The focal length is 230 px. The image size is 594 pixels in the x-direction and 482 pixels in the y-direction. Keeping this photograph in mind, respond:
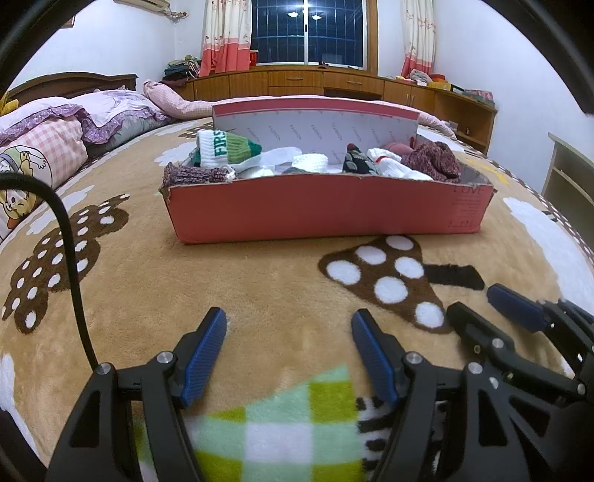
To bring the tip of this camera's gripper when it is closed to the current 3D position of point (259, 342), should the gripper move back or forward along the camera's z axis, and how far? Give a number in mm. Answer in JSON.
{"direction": "back", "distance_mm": 27}

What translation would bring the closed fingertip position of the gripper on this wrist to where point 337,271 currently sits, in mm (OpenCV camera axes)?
(31, -24, 7)

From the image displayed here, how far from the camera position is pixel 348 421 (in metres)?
0.073

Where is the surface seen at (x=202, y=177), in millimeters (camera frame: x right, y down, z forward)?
(-56, -51, 140)

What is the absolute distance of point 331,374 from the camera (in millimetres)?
90

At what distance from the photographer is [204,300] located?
0.403 ft

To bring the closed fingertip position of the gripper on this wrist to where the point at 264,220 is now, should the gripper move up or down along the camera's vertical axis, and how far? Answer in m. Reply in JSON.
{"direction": "up", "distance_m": 0.057}

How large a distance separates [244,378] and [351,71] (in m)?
2.586

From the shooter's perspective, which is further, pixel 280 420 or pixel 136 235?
pixel 136 235

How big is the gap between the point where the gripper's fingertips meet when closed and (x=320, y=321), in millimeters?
25

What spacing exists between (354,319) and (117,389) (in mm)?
110

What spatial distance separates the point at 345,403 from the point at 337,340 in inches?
1.27

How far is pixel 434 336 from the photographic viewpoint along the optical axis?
0.099 meters

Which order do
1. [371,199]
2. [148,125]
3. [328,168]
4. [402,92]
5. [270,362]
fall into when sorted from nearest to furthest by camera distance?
[270,362] < [371,199] < [328,168] < [148,125] < [402,92]

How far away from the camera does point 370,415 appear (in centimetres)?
7.4

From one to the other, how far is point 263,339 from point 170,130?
90.0 cm

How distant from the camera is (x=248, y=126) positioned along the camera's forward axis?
0.244 m

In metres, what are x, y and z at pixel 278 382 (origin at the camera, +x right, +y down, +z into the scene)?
(-0.003, 0.056, 0.088)

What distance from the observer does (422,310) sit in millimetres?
112

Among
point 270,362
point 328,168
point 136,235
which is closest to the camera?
point 270,362

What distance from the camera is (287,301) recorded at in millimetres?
122

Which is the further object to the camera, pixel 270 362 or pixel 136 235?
pixel 136 235

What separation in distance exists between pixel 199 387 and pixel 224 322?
0.040 m

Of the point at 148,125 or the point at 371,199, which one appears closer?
the point at 371,199

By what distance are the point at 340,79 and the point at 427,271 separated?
2296 mm

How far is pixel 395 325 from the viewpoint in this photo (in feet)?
0.350

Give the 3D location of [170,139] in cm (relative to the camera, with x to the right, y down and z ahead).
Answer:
(-34.7, -34.0, 55.0)
